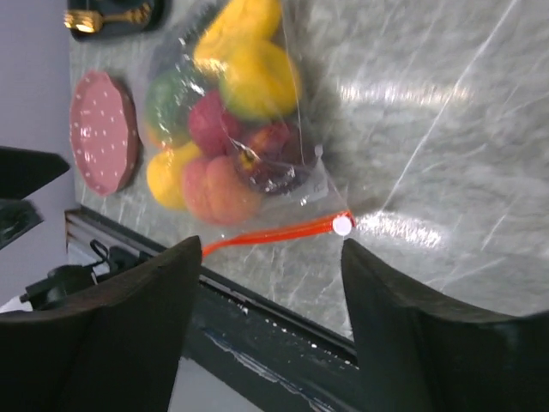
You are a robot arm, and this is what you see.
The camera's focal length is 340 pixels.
I need to know which is nearer the camera, the spot at pixel (317, 316) or the spot at pixel (235, 124). It looks like the spot at pixel (235, 124) is nearer.
How far does the camera sit from the spot at pixel (247, 201) in cm? Roughly 31.8 cm from the viewpoint.
From this vantage point, how far off is the spot at pixel (45, 298) in cm? Depth: 40.8 cm.
whats closer to the camera the spot at pixel (341, 25) or the spot at pixel (481, 77) The spot at pixel (481, 77) is the nearer one.
